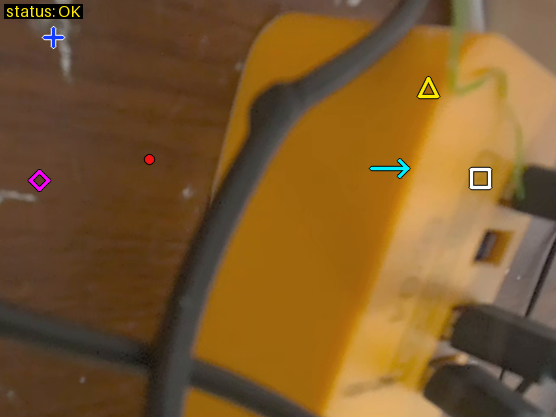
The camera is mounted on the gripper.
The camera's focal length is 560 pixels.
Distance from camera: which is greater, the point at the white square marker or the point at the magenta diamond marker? The point at the white square marker.
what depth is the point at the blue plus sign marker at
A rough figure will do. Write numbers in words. Seven centimetres.
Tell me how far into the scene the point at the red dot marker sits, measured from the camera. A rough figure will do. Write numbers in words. Eight centimetres.
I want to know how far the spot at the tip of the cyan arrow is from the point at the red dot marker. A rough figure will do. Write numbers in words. Four centimetres.
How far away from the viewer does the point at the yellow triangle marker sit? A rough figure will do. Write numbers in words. Eight centimetres.
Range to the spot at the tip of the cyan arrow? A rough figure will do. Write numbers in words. Eight centimetres.
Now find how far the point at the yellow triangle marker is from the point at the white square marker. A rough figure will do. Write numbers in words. Two centimetres.
